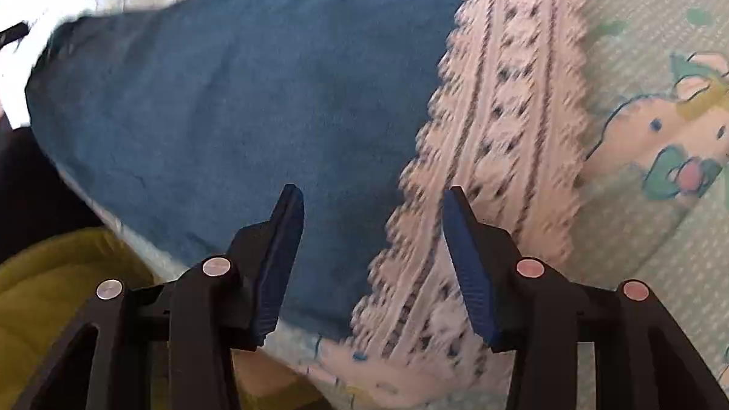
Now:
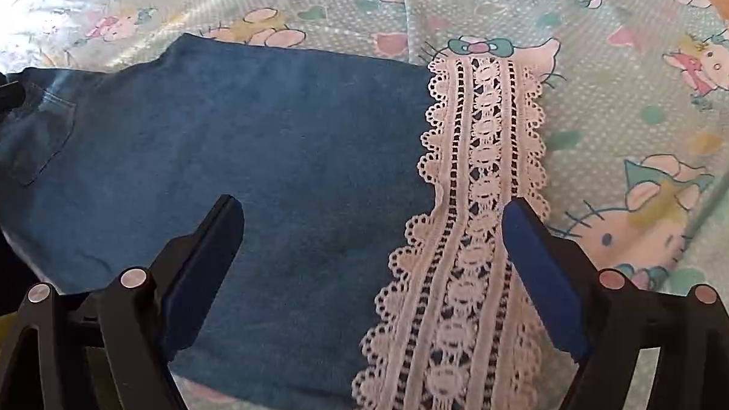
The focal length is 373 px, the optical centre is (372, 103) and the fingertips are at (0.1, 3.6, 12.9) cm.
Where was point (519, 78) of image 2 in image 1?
out of view
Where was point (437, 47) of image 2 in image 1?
out of view
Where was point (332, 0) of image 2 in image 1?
out of view
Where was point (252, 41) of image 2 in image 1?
out of view
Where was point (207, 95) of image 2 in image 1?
[250, 15]
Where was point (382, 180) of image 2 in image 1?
[405, 80]
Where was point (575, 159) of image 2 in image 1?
[621, 46]
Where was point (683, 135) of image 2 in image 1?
out of view
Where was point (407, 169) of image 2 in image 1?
[430, 67]
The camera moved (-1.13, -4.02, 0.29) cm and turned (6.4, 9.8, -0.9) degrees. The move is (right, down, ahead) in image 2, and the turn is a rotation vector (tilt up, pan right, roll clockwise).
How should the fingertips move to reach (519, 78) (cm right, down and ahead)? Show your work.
In image 1: out of view, so can't triangulate
Estimated depth ≈ 21.0 cm
Right of the camera ≈ 8.7 cm
Down from the camera ≈ -1.5 cm
Offset = (right, down, depth) − fingertips = (8.7, -1.5, 21.0) − (0.1, 3.6, 12.9) = (8.6, -5.1, 8.1) cm
Between the fingers? no
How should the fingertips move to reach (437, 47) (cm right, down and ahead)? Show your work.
In image 1: out of view, so can't triangulate
Estimated depth ≈ 27.8 cm
Right of the camera = (x − centre x) × depth / focal length = (437 − 372) × 27.8 / 373 = 4.8 cm
Down from the camera = (y − centre y) × depth / focal length = (47 − 103) × 27.8 / 373 = -4.2 cm
Offset = (right, down, depth) − fingertips = (4.8, -4.2, 27.8) − (0.1, 3.6, 12.9) = (4.7, -7.8, 14.9) cm
Between the fingers? no
